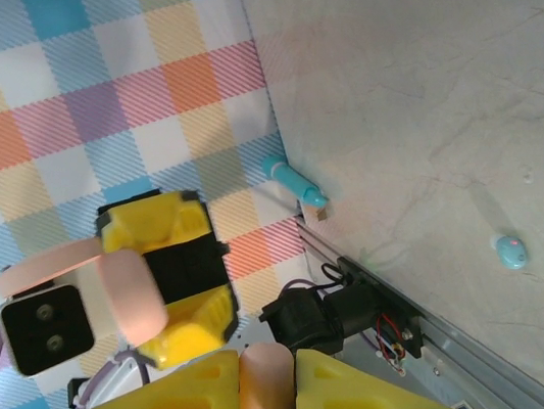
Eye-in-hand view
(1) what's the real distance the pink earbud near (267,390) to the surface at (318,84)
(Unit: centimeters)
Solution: 45.9 cm.
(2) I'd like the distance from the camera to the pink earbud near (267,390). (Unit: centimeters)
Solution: 8.4 cm.
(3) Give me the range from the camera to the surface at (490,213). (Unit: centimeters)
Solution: 29.0 cm.
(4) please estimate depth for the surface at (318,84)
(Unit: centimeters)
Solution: 49.9 cm.
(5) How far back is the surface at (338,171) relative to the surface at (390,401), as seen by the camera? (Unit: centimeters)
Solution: 46.4 cm.
